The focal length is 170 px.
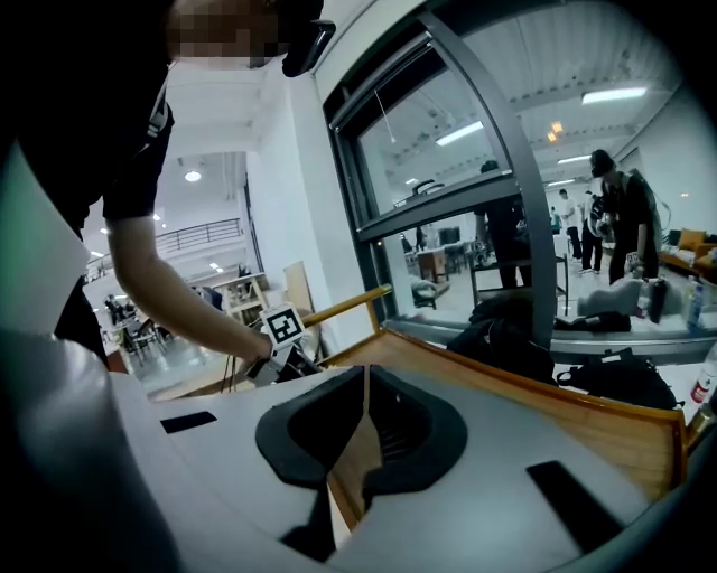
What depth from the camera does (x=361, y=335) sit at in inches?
42.24

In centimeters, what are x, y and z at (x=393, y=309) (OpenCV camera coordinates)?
(20.4, 17.8, 125.1)

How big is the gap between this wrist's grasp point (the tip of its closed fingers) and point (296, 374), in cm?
25.5

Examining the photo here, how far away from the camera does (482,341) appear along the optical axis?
0.54 metres

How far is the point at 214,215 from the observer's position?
15.417ft

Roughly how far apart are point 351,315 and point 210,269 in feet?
21.72

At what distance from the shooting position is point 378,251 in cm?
116.2

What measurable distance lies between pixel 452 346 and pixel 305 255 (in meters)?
0.98

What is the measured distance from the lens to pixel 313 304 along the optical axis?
3.939 feet

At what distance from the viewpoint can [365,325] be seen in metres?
1.09

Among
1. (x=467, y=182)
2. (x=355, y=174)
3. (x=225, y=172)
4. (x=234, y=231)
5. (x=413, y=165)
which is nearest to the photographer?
(x=467, y=182)

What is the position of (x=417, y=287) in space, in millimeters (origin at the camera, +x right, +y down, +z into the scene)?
(485, 13, 1582)

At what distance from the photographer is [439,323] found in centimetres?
95.2

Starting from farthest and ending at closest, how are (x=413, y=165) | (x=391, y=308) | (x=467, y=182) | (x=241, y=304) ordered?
1. (x=241, y=304)
2. (x=391, y=308)
3. (x=413, y=165)
4. (x=467, y=182)

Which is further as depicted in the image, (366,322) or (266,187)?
(266,187)

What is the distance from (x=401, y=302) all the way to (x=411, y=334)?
33.6 centimetres

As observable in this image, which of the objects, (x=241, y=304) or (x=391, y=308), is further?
(x=241, y=304)

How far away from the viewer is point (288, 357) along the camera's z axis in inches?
11.27

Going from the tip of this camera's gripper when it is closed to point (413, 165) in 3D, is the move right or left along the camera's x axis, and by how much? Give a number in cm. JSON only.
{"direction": "right", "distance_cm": 25.9}

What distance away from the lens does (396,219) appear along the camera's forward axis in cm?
81.8

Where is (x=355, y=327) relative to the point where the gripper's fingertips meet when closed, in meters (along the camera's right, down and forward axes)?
(-0.062, 0.210, 0.941)

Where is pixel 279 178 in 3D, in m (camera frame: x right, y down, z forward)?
(-0.699, -0.862, 1.140)

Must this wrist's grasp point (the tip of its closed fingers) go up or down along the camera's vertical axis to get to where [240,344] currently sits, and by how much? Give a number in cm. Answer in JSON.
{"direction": "down", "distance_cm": 4.9}

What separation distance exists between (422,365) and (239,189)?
731.9 centimetres

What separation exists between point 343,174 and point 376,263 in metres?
0.64

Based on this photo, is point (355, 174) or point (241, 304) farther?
point (241, 304)

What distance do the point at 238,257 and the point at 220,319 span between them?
6830 millimetres
